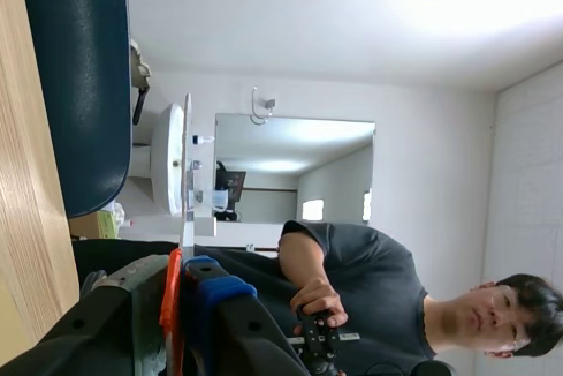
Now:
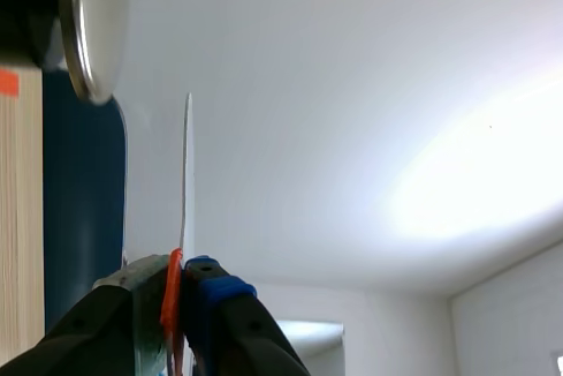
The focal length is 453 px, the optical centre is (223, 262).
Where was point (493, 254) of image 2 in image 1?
[562, 35]
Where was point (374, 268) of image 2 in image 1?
[416, 57]
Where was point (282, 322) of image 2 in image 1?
[308, 122]
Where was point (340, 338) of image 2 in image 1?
[370, 138]
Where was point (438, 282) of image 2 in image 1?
[486, 73]
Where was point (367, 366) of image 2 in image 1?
[395, 168]
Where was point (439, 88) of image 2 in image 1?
out of view
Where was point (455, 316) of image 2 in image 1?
[498, 114]
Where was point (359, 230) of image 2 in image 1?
[405, 8]
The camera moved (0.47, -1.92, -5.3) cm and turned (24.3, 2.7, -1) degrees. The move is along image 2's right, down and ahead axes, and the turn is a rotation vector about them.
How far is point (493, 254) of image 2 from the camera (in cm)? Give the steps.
Same point in image 1: (562, 35)
Lens distortion: too large to triangulate
Depth by eye ≈ 226.3 cm
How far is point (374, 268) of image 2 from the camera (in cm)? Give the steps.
Same point in image 1: (416, 57)
Lens distortion: small
Corrected for the turn = (416, 57) rotated by (-24.3, -2.7, 1) degrees = (377, 266)
Parallax in x = 377 - 374 = 3 px, too small to triangulate
Depth by eye ≈ 255.0 cm
